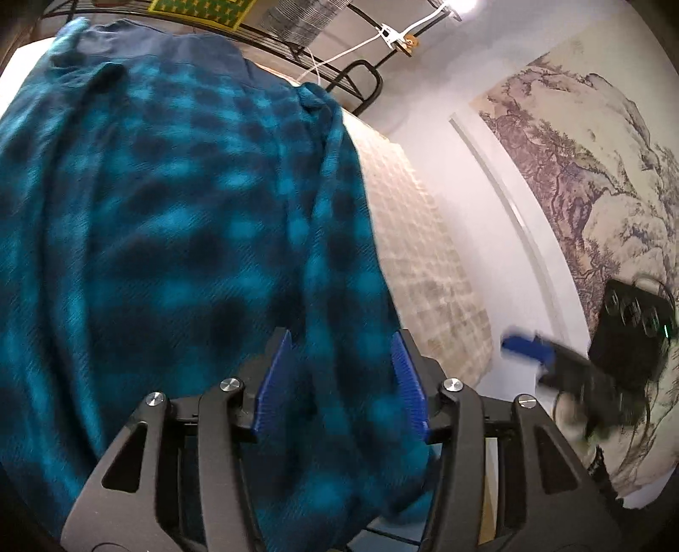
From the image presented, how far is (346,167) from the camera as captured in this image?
1.016 ft

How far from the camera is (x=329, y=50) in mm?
1094

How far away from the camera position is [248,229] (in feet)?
0.668

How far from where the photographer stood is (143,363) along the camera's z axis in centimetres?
11.1

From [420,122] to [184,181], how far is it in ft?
4.542

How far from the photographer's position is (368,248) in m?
0.283

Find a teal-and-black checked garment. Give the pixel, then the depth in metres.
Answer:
[169,237], 0.152 metres

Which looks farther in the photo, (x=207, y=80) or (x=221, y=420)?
(x=207, y=80)

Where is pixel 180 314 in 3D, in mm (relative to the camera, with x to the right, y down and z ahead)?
(-100, 27, 140)

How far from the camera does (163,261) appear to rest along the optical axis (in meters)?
0.144

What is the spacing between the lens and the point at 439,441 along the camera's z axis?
0.224ft

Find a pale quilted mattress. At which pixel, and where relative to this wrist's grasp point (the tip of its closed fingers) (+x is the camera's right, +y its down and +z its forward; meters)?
(419, 254), offset (0.136, -0.063, 0.306)

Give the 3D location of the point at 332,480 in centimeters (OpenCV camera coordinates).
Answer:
(-0.6, 14.4, 13.8)

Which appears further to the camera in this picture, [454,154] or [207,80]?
[454,154]

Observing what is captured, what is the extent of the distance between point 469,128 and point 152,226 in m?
1.306

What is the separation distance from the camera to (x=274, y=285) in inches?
7.68

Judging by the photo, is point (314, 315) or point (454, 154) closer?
point (314, 315)

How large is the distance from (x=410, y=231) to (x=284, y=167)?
0.898 ft

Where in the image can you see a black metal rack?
[377, 83]

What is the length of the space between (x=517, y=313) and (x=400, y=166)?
0.784 m
